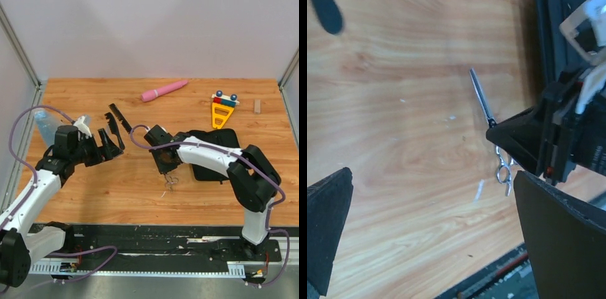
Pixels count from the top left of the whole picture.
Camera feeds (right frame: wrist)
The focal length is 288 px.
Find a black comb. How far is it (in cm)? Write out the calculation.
Position in the image: (325, 8)
Endpoints: (314, 10), (334, 1)
Span in the image = √((334 − 314)² + (10 − 1)²) = 22 px
Real span ≈ 1.9 cm
Distance = focal length × real span ÷ span in the image = 288 × 1.9 ÷ 22 = 24.9 cm
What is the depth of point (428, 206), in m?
0.326
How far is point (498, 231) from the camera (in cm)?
40.8
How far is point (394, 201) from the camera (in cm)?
29.7
